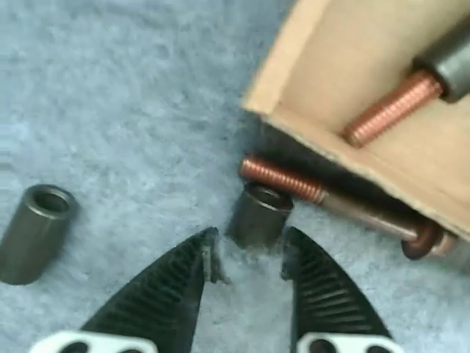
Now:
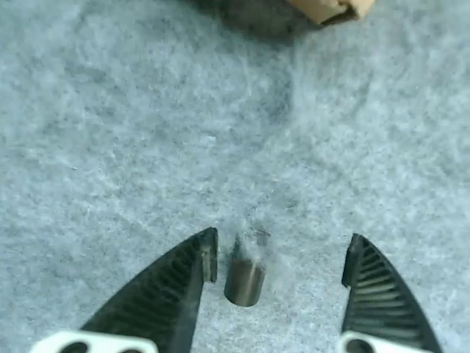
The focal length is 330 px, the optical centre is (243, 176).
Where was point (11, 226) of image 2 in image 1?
out of view
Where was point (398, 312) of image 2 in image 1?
on the gripper
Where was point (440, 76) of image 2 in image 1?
out of view
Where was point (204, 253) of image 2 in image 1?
on the gripper
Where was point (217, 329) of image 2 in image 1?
out of view
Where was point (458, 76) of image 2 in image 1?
out of view
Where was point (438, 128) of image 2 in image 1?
out of view
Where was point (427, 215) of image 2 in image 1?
out of view
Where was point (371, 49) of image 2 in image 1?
out of view
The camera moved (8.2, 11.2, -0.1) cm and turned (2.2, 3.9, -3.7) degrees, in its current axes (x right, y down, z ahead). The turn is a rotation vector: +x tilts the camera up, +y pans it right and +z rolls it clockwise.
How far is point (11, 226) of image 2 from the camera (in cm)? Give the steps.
Match in image 1: out of view, so can't triangulate
Depth by eye ≈ 15.8 cm
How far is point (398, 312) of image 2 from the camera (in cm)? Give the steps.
Match in image 1: it moves with the camera, so can't triangulate
Depth by eye ≈ 8.9 cm
